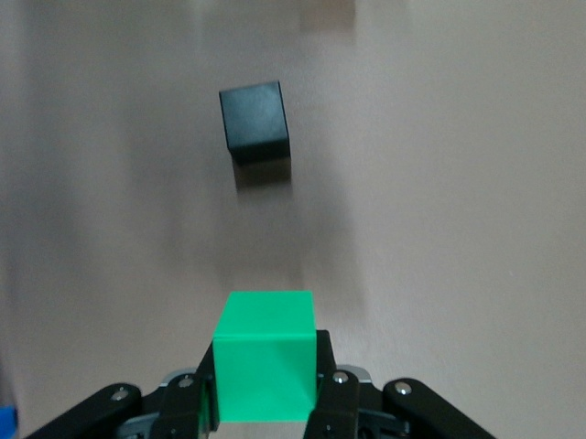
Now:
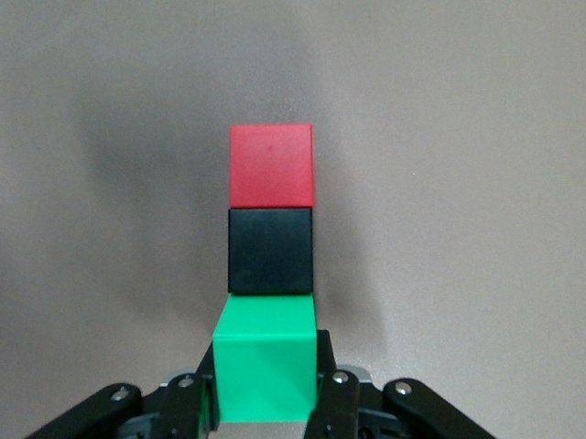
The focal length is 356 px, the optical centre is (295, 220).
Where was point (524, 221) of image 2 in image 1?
[474, 145]
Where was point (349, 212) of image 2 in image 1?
[338, 124]
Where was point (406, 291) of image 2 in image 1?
[376, 188]
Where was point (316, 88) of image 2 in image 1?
[323, 28]
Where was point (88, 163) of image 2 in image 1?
[140, 68]
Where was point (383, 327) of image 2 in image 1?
[354, 213]
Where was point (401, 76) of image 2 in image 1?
[391, 25]
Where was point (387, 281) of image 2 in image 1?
[362, 179]
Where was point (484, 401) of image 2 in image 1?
[427, 276]
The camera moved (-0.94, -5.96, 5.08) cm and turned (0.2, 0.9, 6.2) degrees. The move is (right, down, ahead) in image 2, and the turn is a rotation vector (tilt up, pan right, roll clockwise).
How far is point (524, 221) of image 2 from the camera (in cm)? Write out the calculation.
In image 1: (474, 145)
Lens distortion: small
Corrected for the turn = (474, 145) rotated by (-0.2, -0.9, -6.2) degrees = (458, 128)
Shift in y = 128 − 221 = -93 px
Pixels from centre = 128 − 220 = -92 px
Depth = (focal length × move down − pixels from centre × move ahead) / shift = (356 × (-5.96) − (-92) × 5.08) / (-93) = (-2121.76 − (-467.36)) / (-93) = -1654.4 / (-93) = 17.8 cm
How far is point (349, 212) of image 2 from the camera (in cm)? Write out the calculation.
In image 1: (338, 124)
Lens distortion: small
Corrected for the turn = (338, 124) rotated by (-0.2, -0.9, -6.2) degrees = (322, 122)
Shift in y = 122 − 212 = -90 px
Pixels from centre = 122 − 220 = -98 px
Depth = (focal length × move down − pixels from centre × move ahead) / shift = (356 × (-5.96) − (-98) × 5.08) / (-90) = (-2121.76 − (-497.84)) / (-90) = -1623.92 / (-90) = 18.0 cm
